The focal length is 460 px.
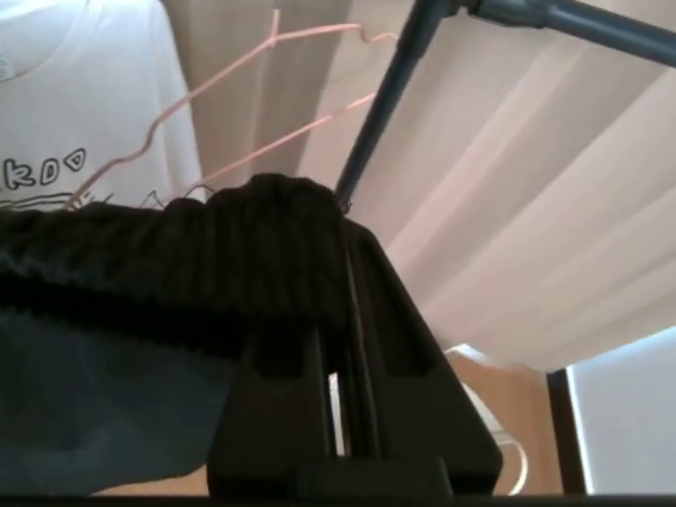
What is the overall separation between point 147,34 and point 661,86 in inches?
25.72

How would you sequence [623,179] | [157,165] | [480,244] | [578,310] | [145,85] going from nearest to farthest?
1. [145,85]
2. [157,165]
3. [623,179]
4. [480,244]
5. [578,310]

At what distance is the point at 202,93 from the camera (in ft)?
2.274

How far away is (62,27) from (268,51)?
1.026ft

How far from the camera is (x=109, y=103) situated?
0.529 m

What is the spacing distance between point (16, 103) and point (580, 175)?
2.672 ft

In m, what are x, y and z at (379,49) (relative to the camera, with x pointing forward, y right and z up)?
(0.623, 0.053, 0.271)

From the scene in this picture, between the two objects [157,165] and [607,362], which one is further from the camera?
[607,362]

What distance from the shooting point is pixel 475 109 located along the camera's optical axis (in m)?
0.712

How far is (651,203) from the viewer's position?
2.774 ft

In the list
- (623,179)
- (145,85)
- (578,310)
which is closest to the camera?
(145,85)

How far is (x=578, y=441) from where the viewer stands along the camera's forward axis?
4.674 feet

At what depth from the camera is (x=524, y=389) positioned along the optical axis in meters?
1.580

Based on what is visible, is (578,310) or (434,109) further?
(578,310)

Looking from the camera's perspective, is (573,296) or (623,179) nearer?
(623,179)

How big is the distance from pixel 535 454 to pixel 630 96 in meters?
1.165

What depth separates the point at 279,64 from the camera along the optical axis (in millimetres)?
696

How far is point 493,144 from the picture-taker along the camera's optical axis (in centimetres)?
77.0

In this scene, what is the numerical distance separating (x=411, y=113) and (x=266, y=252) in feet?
2.250

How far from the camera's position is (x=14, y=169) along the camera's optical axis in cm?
50.0

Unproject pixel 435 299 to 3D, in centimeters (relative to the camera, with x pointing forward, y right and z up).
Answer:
(124.4, 25.0, -11.9)

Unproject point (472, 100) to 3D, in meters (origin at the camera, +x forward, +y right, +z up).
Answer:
(0.699, 0.194, 0.224)

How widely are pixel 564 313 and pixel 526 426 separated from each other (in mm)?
482
